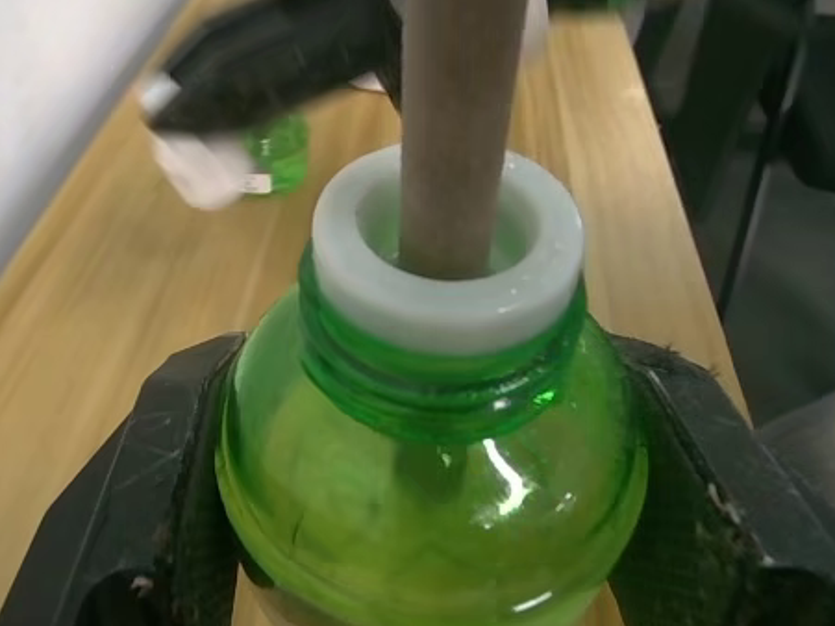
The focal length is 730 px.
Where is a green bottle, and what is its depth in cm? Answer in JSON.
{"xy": [432, 467], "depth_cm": 6.2}
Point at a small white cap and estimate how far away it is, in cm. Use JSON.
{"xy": [510, 306], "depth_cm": 5.7}
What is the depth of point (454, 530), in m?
0.06
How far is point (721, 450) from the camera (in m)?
0.06
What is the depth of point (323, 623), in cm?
6.9
